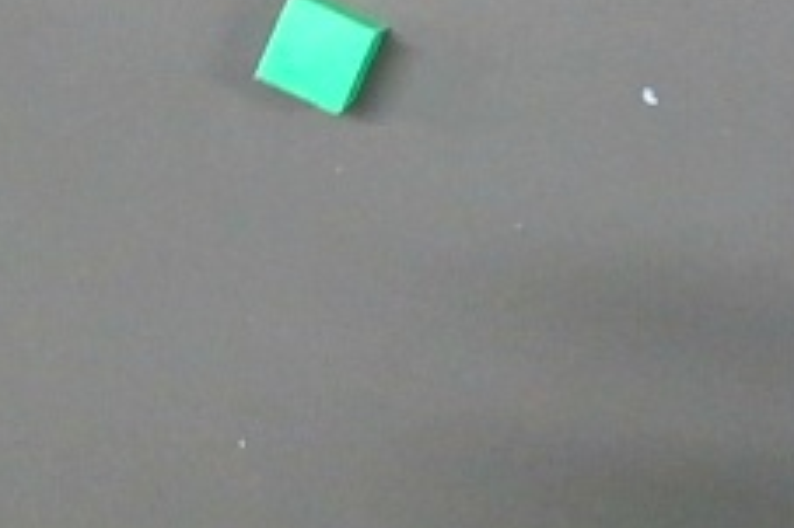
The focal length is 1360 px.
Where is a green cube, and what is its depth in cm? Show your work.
Pixel: (320, 50)
Edge pixels: (270, 29), (368, 75)
Size in pixels = √((368 - 270)² + (75 - 29)²) = 108 px
Real size ≈ 4.2 cm
Depth = focal length · real size / size in pixels = 1360 · 4.2 / 108 = 52.9 cm
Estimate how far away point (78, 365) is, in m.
0.576
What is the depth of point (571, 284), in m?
0.559
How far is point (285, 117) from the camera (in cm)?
55.1
